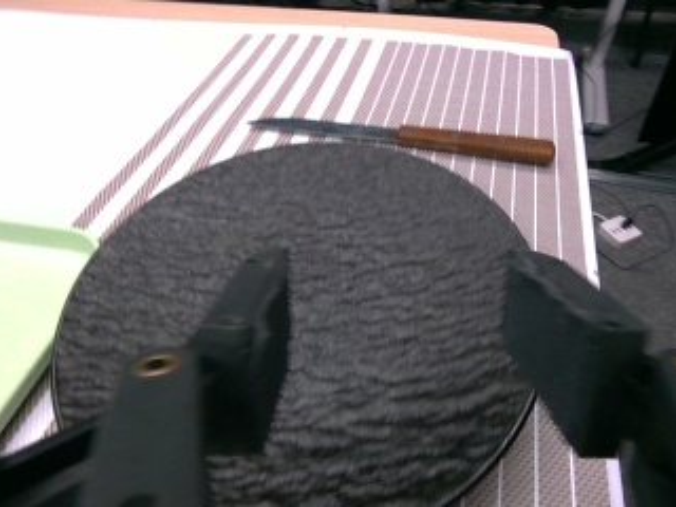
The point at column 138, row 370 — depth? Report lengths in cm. 6.7cm.
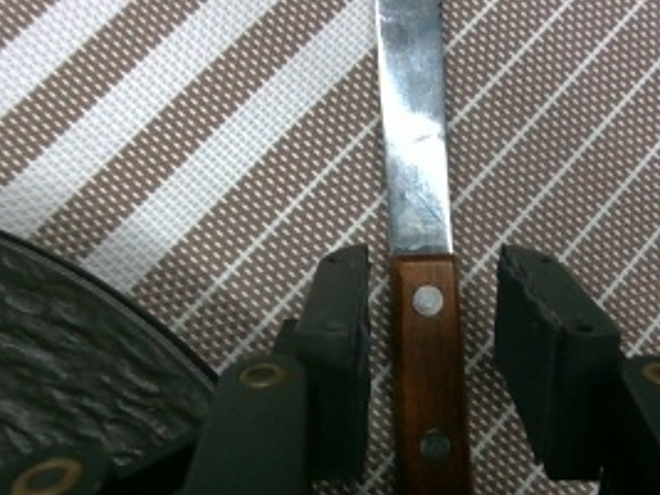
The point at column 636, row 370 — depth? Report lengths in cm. 6.5cm.
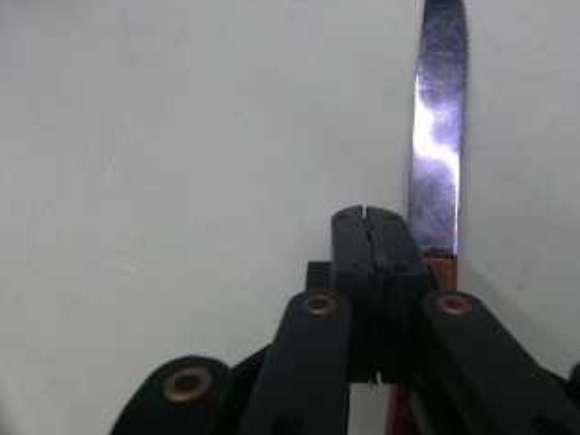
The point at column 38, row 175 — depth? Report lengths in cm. 16.8cm.
